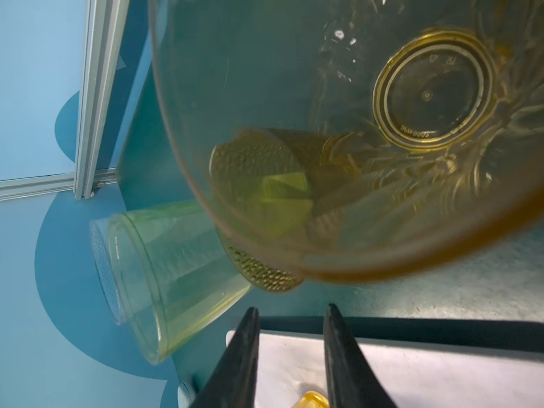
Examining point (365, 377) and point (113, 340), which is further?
point (113, 340)

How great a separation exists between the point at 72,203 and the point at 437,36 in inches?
32.06

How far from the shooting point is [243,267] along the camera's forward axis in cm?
12.8

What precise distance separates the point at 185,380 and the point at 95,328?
0.248 meters

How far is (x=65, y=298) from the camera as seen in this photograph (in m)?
0.593

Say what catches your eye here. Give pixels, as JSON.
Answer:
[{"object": "tall yellow glass", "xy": [418, 141]}]

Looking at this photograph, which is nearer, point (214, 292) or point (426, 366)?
point (214, 292)

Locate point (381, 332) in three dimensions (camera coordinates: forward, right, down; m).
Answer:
(0.188, 0.090, 0.097)

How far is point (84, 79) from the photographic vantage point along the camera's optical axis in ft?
1.107

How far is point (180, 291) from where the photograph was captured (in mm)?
125

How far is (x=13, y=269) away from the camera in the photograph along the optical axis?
559mm

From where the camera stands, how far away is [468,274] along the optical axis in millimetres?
136

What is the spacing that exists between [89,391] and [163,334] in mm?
668

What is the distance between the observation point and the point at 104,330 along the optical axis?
0.615 meters

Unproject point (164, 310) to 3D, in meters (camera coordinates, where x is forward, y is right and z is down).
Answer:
(0.119, -0.052, 0.048)

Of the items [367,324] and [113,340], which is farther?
[113,340]

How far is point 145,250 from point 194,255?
0.024 meters

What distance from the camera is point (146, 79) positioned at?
409mm
